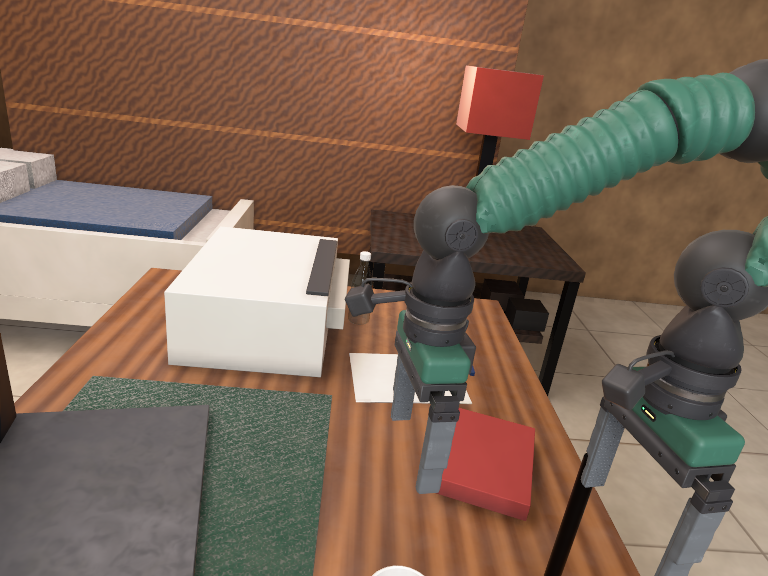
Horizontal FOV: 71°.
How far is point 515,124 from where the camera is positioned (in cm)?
227.1

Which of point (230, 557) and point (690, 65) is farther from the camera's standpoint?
point (690, 65)

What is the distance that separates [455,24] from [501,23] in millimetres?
220

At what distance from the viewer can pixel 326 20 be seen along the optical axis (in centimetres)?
253.2

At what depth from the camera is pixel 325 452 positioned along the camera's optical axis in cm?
98.4

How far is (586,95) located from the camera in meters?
3.35

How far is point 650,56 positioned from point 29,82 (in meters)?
3.44

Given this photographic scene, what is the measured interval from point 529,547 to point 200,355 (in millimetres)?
765

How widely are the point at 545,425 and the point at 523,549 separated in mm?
350

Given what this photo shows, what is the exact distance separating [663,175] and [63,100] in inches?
140.41

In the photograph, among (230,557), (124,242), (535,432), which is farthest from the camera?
(124,242)

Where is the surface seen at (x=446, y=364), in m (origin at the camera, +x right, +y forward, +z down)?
(0.059, 0.508, 0.073)

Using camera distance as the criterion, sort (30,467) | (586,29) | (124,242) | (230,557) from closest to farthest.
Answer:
1. (230,557)
2. (30,467)
3. (124,242)
4. (586,29)

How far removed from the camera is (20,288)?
232.2 centimetres

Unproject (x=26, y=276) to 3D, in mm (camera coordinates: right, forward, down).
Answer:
(-1536, 2300, -49)

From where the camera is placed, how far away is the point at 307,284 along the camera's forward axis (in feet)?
4.06

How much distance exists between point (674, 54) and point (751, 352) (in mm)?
1910

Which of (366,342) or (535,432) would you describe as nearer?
(535,432)

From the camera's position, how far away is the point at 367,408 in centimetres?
113.0

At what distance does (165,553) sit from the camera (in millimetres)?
738

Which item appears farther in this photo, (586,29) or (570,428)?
(586,29)

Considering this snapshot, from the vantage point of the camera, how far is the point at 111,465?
0.87 meters

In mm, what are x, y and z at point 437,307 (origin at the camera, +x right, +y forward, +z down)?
(51, 507, 18)
